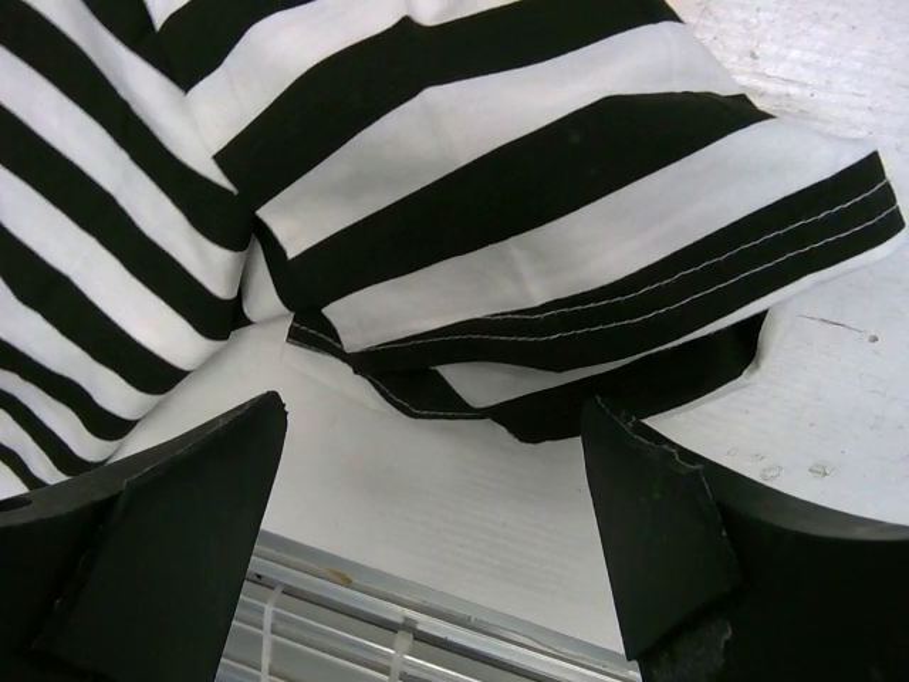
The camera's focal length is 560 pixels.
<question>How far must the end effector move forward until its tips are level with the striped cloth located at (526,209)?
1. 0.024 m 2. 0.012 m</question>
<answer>1.</answer>
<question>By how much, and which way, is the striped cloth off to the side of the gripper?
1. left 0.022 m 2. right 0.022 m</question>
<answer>2.</answer>
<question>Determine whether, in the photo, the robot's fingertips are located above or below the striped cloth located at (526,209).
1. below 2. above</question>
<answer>1.</answer>
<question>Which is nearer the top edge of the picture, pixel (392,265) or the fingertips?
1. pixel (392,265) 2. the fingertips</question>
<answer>1.</answer>
